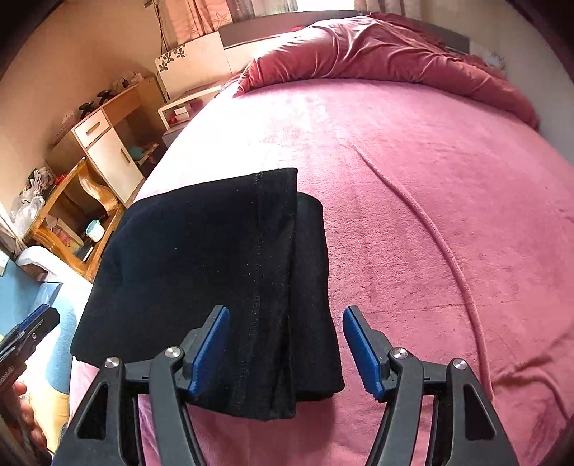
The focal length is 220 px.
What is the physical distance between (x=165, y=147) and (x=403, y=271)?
2044 millimetres

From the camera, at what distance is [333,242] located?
0.237 metres

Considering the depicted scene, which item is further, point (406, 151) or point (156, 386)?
point (406, 151)

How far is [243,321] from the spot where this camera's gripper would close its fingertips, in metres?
0.038

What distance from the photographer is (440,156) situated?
0.974 ft

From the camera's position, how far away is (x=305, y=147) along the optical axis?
0.358 meters

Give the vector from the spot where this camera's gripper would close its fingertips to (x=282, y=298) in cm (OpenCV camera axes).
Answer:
(-0.3, -0.4, 1.7)

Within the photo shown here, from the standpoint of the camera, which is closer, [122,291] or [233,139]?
[122,291]

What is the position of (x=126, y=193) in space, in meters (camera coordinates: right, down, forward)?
(-1.038, -0.374, 1.141)

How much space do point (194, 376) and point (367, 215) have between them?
0.240 metres

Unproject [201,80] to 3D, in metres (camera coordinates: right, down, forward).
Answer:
(-0.618, -1.256, 1.186)

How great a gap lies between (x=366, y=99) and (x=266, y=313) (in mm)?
621

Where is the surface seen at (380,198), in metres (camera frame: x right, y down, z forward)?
(0.121, -0.067, 0.260)

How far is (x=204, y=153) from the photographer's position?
428 millimetres

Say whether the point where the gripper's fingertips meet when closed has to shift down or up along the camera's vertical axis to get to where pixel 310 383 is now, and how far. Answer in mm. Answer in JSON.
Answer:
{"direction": "down", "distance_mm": 50}

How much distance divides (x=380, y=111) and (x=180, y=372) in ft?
1.921

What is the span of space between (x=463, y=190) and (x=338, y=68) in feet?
2.319

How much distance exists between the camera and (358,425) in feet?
0.452

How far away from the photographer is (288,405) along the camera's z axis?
114 mm

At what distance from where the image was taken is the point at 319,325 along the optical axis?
146mm

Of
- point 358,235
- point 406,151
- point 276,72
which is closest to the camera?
point 358,235

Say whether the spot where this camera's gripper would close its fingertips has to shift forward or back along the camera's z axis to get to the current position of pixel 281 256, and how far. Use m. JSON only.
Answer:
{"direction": "forward", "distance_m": 0.034}

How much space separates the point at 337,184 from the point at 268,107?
41.0 cm

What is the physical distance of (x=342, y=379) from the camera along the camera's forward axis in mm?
135

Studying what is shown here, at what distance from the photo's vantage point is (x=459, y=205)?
0.762 feet

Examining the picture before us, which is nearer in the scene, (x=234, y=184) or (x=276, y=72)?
(x=234, y=184)

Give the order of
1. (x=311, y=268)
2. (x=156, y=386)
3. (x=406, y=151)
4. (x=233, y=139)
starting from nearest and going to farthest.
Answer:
(x=156, y=386) → (x=311, y=268) → (x=406, y=151) → (x=233, y=139)
